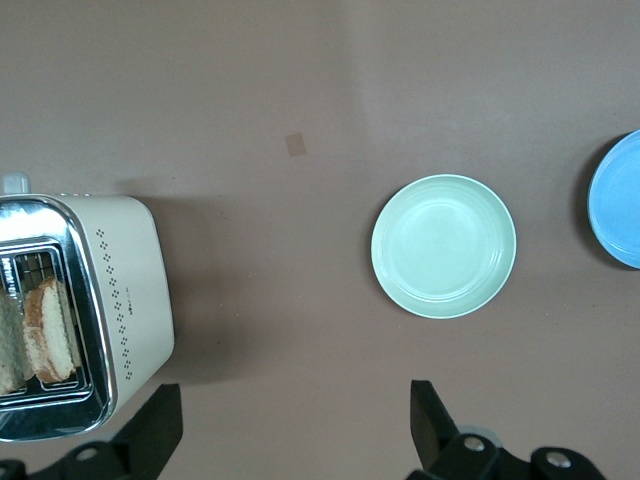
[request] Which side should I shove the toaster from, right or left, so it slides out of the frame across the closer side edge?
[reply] right
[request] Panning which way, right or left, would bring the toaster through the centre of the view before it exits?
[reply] left
